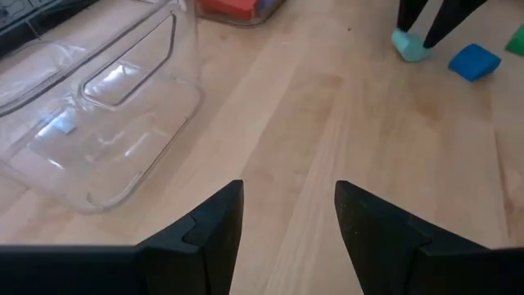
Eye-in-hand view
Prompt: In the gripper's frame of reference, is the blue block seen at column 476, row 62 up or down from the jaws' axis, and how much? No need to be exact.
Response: Move the gripper 5 cm up.

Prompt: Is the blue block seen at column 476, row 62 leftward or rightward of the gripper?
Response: Right for the blue block seen at column 476, row 62.

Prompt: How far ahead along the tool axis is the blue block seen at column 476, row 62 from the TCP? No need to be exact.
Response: 18 cm in the pointing direction.

